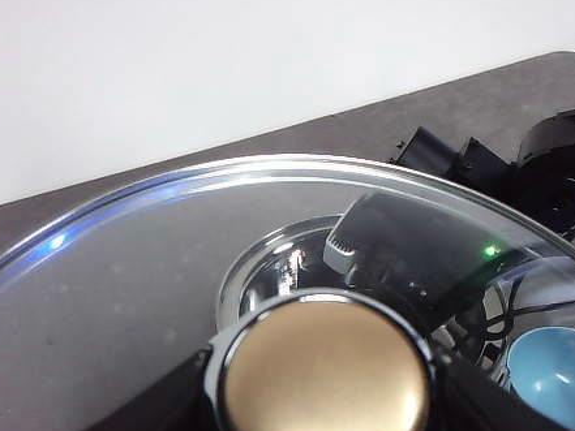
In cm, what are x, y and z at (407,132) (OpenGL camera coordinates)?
(19.3, 13.5, -95.1)

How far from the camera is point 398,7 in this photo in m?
0.951

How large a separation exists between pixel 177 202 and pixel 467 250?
0.103 metres

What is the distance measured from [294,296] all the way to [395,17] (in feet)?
3.048

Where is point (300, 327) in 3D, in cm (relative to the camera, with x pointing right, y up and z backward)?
(0.2, -2.1, -10.8)

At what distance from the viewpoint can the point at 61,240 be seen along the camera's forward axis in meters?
0.187

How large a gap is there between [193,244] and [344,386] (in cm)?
10.6

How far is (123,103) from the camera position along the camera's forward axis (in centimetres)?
85.0

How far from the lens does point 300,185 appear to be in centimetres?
21.0

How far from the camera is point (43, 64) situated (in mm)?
775

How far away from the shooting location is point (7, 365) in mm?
167

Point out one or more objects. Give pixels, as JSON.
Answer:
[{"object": "domed glass lid", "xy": [131, 306]}]

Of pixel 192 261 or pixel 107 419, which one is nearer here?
pixel 107 419

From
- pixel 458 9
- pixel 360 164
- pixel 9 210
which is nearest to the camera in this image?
pixel 360 164

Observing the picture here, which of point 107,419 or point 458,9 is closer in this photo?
point 107,419

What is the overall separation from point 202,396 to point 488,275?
0.135 metres

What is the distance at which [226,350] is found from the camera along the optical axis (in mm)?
106

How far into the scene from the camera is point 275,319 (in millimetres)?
109
